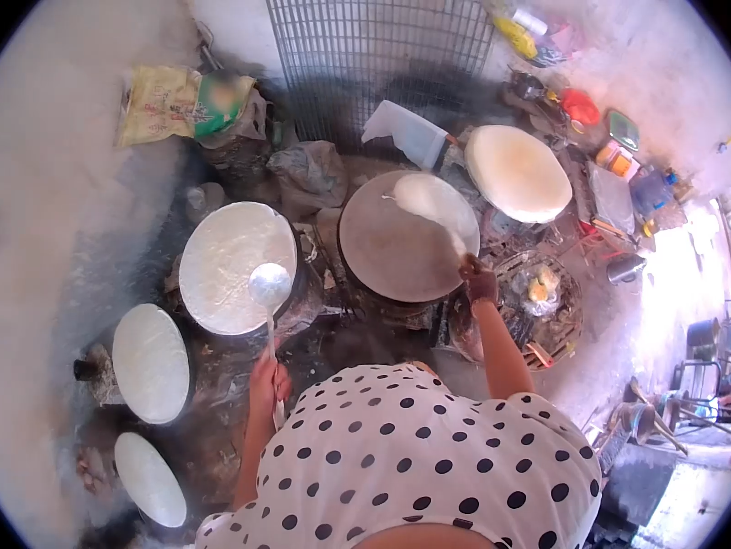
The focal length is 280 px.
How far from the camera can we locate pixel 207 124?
3.302ft

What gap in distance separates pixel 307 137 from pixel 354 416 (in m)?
1.698

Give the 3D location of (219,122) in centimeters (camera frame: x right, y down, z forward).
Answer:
(-67.0, -70.4, 102.4)

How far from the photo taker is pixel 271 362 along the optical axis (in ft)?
1.542

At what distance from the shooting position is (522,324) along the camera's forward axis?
0.693 meters

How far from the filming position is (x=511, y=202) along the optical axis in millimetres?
722

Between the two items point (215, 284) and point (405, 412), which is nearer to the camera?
point (405, 412)

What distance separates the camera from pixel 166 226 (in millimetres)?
1248

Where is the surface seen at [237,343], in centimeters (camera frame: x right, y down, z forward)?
(-54.5, 28.9, 107.9)

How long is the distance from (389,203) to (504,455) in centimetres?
64.0

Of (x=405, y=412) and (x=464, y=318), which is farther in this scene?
(x=464, y=318)

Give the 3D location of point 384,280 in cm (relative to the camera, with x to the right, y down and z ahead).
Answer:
(4.8, 1.4, 69.5)

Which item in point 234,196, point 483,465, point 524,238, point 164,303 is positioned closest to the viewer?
point 483,465

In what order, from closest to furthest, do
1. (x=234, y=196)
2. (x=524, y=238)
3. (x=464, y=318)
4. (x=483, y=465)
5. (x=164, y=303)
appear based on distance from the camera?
(x=483, y=465), (x=464, y=318), (x=164, y=303), (x=524, y=238), (x=234, y=196)

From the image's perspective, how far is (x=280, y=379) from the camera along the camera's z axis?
45.1cm

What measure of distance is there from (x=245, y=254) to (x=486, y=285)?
0.603 m

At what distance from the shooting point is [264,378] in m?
0.443

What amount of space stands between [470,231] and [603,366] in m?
1.356

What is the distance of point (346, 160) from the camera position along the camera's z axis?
1.684m

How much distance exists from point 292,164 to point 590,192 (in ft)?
5.055

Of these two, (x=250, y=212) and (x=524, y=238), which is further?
(x=524, y=238)

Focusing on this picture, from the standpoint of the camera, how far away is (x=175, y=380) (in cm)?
61.7

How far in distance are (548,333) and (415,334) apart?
794 millimetres
